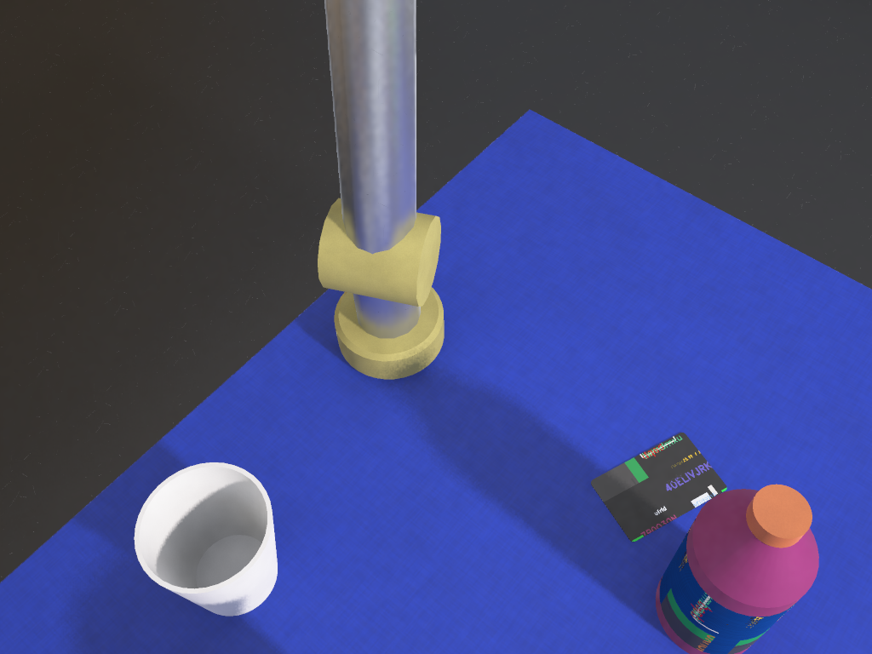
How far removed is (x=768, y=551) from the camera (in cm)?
45.9

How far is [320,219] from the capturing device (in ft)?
6.26

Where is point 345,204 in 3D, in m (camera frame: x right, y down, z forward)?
(-0.061, -0.082, 0.580)

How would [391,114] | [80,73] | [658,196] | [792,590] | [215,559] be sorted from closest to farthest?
1. [792,590]
2. [391,114]
3. [215,559]
4. [658,196]
5. [80,73]

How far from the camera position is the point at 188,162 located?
2018 millimetres

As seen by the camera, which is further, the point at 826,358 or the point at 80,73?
the point at 80,73

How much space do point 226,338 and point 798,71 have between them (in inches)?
60.04

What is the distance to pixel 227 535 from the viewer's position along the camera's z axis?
0.62 m

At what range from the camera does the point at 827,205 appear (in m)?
1.89

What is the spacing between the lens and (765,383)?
0.69 meters

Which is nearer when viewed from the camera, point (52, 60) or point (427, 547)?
point (427, 547)

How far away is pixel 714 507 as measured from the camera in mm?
497

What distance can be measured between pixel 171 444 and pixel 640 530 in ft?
1.18

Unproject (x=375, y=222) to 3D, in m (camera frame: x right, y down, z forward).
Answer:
(-0.041, -0.069, 0.576)

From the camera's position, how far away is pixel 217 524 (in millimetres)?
607

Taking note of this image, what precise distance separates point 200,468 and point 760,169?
1713mm

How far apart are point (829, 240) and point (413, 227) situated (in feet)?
4.93
